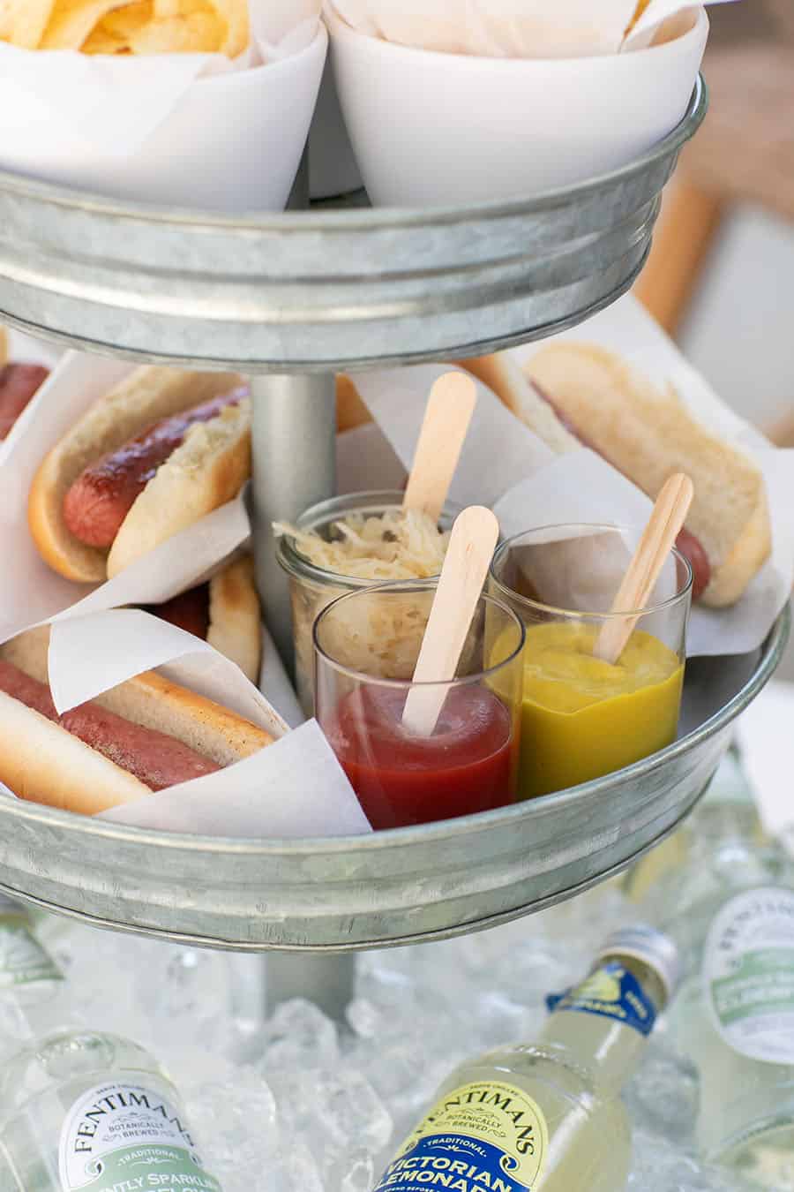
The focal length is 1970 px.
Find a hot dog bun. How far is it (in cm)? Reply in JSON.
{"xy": [643, 447], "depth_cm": 77.2}
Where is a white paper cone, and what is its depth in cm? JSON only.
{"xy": [235, 790], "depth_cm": 57.7}
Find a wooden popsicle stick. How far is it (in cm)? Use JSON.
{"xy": [450, 615], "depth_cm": 57.8}
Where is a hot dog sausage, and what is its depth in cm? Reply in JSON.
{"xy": [685, 534], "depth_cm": 72.9}
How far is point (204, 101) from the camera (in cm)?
52.0
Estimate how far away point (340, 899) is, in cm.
56.6
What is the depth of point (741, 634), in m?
0.706
